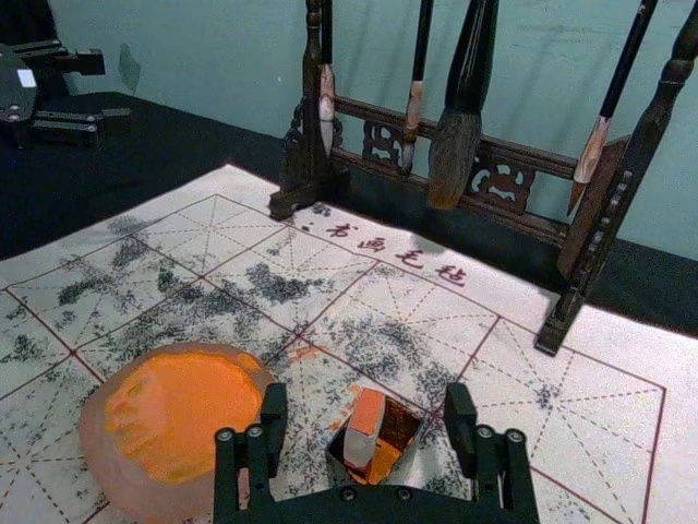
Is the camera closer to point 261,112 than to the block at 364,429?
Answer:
Nope
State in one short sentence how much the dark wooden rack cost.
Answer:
I can't tell what the rack cost from this photo.
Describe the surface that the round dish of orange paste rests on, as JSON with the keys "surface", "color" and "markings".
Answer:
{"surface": "mat", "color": "white", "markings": "red grid lines, dashed guide lines and dark smudges"}
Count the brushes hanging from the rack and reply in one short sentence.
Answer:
There are four brushes hanging from the rack.
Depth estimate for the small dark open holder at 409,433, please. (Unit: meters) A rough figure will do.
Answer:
0.19m
